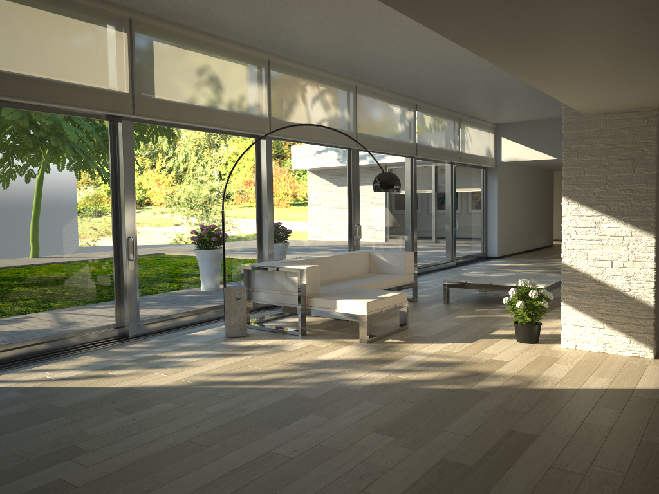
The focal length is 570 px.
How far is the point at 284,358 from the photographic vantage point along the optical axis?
4.64 m

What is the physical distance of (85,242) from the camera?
516cm

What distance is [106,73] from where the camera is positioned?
5.02 metres

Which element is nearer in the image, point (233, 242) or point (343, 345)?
point (343, 345)

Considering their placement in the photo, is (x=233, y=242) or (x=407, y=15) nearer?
(x=407, y=15)

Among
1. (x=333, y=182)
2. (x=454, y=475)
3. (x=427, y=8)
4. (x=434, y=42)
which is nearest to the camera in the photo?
(x=427, y=8)

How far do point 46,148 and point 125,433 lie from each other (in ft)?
9.26

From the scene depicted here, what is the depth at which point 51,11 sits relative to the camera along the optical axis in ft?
15.1

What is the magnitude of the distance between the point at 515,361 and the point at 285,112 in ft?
13.4

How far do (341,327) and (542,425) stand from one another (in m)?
2.86

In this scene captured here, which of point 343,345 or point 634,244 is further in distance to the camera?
point 343,345

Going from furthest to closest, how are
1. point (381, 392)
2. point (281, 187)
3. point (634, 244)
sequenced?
point (281, 187) > point (634, 244) > point (381, 392)

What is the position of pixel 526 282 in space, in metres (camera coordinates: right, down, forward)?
(1.73, 0.37, 5.03)

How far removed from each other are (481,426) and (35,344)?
12.2 ft

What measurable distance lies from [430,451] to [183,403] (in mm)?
1610

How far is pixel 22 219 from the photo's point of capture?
15.4 feet

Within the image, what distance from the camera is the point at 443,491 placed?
2.43 meters

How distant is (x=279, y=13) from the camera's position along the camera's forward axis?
5355 millimetres

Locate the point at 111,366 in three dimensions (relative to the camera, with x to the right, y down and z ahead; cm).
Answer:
(-171, 100, 446)

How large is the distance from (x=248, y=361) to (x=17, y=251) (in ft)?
6.92

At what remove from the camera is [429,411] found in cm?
339

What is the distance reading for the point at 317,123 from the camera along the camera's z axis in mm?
7509

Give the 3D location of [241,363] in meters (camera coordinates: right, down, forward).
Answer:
(-0.70, 0.98, 4.52)
